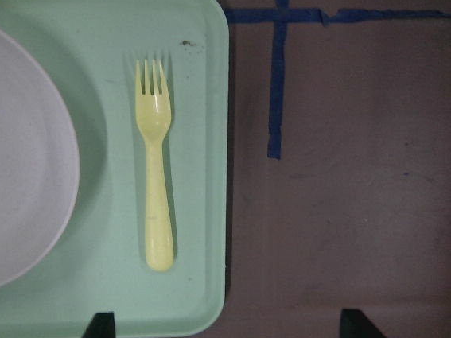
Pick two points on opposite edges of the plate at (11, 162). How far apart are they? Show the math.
Actual span ~ 16.9 cm
Opposite edges: (10, 37), (10, 280)
Span in pixels = 280 - 37 = 243 px
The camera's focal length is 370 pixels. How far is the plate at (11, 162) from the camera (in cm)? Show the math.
Depth = focal length * actual span / span in pixels = 370 * 16.9 / 243 = 25.7 cm
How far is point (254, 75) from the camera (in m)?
0.271
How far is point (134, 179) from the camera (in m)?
0.281
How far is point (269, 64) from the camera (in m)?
0.270
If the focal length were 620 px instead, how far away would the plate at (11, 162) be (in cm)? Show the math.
Depth = focal length * actual span / span in pixels = 620 * 16.9 / 243 = 43.1 cm
